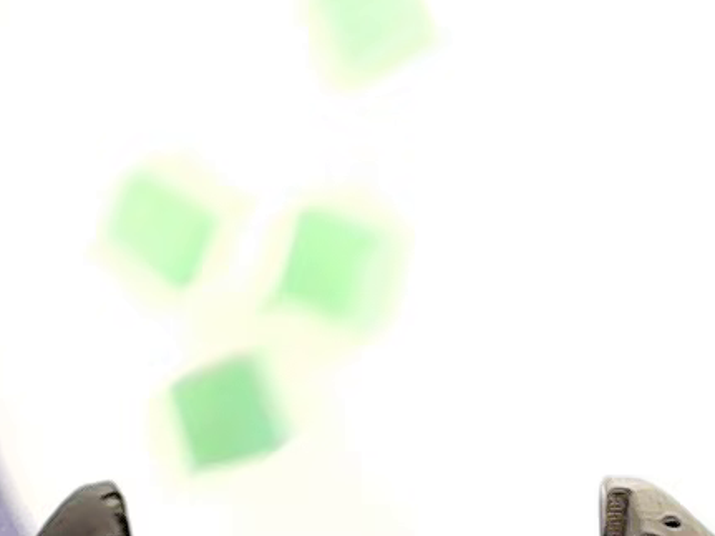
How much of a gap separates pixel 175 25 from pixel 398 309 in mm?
84

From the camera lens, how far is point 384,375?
18.8 centimetres

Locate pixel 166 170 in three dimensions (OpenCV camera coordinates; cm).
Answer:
(-4.4, -2.3, 20.4)

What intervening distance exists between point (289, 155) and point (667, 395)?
91 millimetres

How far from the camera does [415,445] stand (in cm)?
18.7

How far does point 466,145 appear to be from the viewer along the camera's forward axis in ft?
0.573

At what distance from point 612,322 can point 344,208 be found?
0.194 ft

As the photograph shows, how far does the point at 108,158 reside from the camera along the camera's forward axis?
0.690 feet

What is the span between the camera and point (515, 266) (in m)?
0.174

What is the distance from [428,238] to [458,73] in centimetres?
3.3

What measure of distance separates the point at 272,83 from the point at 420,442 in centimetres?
8.2

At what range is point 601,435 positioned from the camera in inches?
6.72

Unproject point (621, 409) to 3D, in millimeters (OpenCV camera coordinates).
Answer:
(50, 27, 168)

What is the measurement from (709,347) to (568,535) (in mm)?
48

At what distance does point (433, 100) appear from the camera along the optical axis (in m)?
0.176

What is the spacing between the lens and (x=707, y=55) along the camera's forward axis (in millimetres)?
153

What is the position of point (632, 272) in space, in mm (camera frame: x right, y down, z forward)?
(51, 1, 164)

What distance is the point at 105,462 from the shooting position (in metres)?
0.221
